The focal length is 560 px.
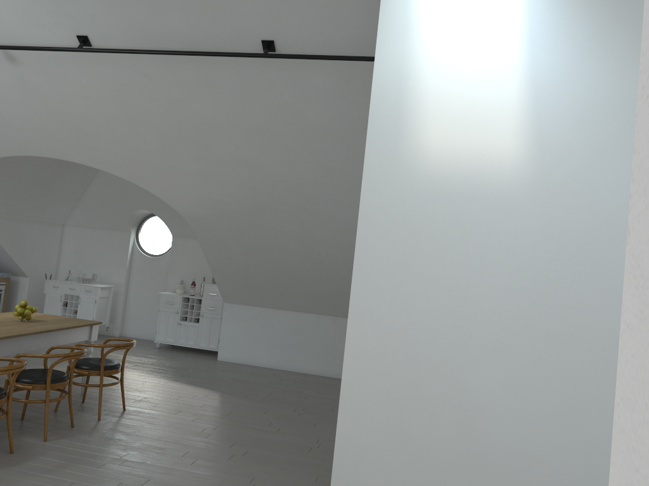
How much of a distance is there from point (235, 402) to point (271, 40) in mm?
4008

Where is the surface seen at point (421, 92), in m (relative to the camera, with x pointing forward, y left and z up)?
(3.39, -0.58, 0.81)

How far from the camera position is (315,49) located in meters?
5.04

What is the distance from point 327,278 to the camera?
7.77 m

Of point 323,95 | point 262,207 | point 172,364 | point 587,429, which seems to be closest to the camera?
point 587,429

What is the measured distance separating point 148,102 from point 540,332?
180 inches

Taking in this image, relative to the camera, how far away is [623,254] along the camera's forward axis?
3094mm

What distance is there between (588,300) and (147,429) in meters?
4.03

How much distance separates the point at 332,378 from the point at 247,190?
131 inches

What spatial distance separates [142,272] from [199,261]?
1183 mm

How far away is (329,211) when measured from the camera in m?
6.69

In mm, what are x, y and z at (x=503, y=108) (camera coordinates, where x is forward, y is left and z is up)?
(3285, -1047, 689)

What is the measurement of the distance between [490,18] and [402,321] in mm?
1880

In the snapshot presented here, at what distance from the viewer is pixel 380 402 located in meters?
3.29

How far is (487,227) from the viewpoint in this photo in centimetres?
325

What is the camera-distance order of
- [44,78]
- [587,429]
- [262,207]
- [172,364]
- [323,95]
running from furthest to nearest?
[172,364], [262,207], [44,78], [323,95], [587,429]

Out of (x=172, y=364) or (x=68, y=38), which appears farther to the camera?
(x=172, y=364)

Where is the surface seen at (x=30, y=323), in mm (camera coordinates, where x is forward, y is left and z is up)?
(5608, 2939, -975)

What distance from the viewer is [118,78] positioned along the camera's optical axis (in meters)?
5.78

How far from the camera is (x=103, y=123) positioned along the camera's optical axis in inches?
249

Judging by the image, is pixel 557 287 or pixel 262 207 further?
pixel 262 207

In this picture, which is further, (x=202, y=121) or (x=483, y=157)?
(x=202, y=121)

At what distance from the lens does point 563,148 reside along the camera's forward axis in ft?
10.5
